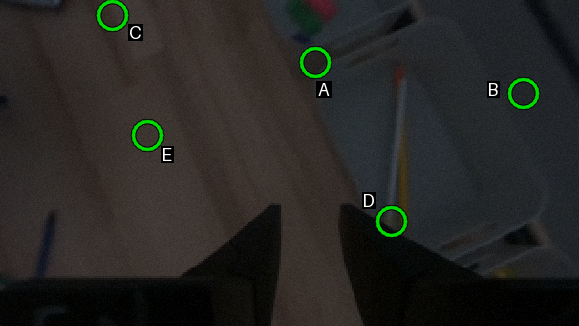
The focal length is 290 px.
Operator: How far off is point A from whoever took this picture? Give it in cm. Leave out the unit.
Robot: 29.7
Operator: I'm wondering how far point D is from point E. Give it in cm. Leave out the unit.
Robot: 29.2
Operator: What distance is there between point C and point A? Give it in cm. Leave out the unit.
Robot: 26.2
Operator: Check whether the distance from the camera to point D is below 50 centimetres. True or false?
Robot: true
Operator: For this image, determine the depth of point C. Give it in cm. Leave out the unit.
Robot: 35.7
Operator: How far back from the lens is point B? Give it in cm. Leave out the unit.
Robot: 35.6
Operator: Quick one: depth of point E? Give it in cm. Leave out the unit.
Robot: 34.0
